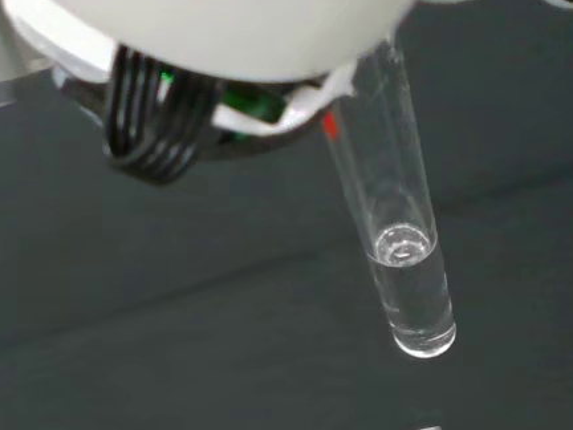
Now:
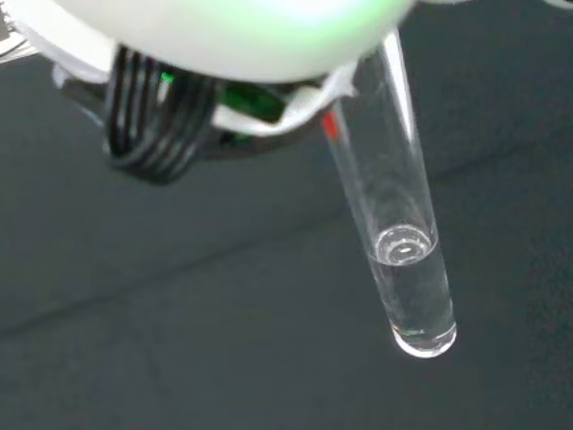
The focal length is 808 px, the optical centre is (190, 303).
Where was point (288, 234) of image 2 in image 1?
[489, 198]
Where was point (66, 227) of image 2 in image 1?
[254, 187]
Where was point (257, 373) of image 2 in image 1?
[465, 336]
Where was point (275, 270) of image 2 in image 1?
[476, 234]
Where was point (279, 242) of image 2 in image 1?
[479, 206]
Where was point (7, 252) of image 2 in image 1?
[197, 211]
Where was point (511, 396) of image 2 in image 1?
out of view
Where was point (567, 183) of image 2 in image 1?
out of view
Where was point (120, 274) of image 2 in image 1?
[312, 234]
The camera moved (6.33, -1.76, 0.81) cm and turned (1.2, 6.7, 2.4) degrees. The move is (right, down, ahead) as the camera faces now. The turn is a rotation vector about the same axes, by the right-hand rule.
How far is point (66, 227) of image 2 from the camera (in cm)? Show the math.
Same point in image 1: (254, 187)
Lens distortion: small
Without the rotation = (254, 187) rotated by (-1.2, -6.7, -2.4) degrees = (155, 204)
Shift in x = 155 - 66 = 89 px
Pixels from centre = 155 - 190 = -35 px
Depth = (focal length * move right - pixels from centre * move ahead) / shift = (808 * 6.33 - (-35) * 0.81) / 89 = (5114.64 - (-28.35)) / 89 = 5142.99 / 89 = 57.8 cm
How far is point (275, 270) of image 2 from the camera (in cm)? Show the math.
Same point in image 1: (476, 234)
Lens distortion: small
Without the rotation = (476, 234) rotated by (-1.2, -6.7, -2.4) degrees = (370, 243)
Shift in x = 370 - 275 = 95 px
Pixels from centre = 370 - 190 = 180 px
Depth = (focal length * move right - pixels from centre * move ahead) / shift = (808 * 6.33 - 180 * 0.81) / 95 = (5114.64 - 145.8) / 95 = 4968.84 / 95 = 52.3 cm
